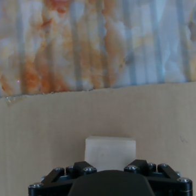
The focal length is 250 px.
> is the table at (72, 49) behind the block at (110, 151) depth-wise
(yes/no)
yes
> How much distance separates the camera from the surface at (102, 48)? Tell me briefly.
36.7 centimetres, roughly.
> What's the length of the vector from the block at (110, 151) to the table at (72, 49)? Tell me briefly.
About 16.8 centimetres apart.
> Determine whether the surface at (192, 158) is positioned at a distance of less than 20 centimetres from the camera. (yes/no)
no
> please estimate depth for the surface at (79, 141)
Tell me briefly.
Roughly 35.0 centimetres from the viewpoint.
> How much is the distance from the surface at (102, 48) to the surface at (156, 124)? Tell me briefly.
The distance is about 13.7 centimetres.
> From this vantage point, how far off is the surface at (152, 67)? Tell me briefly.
36.0 centimetres.
